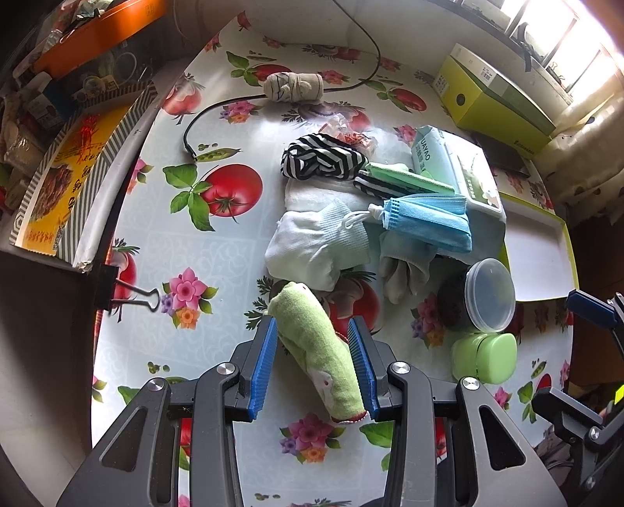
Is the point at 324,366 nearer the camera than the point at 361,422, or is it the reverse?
The point at 324,366, by the look of it.
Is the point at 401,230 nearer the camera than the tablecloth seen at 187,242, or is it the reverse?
The point at 401,230, by the look of it.
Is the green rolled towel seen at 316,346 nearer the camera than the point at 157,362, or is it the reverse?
The green rolled towel seen at 316,346, by the look of it.
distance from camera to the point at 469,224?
20.3 cm from the camera.
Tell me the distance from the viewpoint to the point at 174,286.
The camera is 20.3 cm from the point at 174,286.
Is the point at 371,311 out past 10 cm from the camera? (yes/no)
Yes
